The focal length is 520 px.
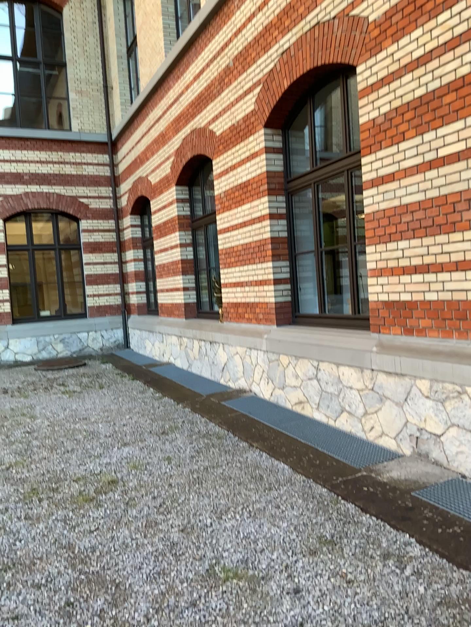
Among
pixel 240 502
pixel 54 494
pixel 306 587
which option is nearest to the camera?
pixel 306 587

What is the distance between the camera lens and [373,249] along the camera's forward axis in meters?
4.56

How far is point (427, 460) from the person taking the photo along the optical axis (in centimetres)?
398

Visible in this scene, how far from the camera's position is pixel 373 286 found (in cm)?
464

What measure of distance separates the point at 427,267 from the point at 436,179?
0.66 metres

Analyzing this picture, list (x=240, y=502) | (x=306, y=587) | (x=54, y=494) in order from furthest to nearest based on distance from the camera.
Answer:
(x=54, y=494)
(x=240, y=502)
(x=306, y=587)

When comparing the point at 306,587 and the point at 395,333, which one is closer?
the point at 306,587

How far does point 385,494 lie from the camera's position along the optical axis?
346 centimetres

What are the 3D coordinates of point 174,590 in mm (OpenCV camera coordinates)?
(-302, 1424, 2602)

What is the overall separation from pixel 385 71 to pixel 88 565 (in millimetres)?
4162

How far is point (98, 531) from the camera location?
3271 millimetres

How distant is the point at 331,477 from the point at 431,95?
2.91 meters

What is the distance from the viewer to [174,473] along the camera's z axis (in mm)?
4180

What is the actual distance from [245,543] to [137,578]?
0.63 metres

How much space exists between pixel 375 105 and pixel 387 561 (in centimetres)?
346

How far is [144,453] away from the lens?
468 cm

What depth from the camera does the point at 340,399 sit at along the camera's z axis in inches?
197

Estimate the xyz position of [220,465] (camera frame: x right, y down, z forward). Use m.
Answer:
(-0.11, 1.32, 4.30)

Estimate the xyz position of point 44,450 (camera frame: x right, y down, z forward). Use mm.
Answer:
(-1772, 1344, 4836)

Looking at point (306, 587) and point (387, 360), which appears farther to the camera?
point (387, 360)

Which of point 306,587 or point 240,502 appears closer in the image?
point 306,587

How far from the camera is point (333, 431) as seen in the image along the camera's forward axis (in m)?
4.88

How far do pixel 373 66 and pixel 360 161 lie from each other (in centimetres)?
78
